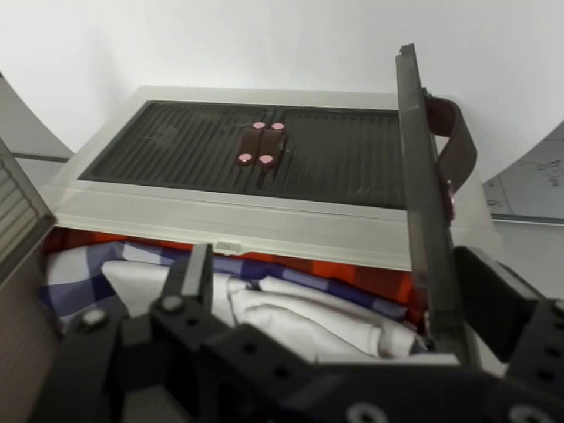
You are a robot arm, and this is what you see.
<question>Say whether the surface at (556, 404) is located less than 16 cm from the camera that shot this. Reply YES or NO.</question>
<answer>YES</answer>
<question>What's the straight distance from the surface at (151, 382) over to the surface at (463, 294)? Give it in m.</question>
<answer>0.108 m or so.</answer>
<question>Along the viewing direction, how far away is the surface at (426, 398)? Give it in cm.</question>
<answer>That's 8.9 cm.</answer>
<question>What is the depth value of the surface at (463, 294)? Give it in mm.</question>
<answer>About 155 mm.</answer>
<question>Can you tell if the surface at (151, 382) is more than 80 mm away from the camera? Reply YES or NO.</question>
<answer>YES</answer>
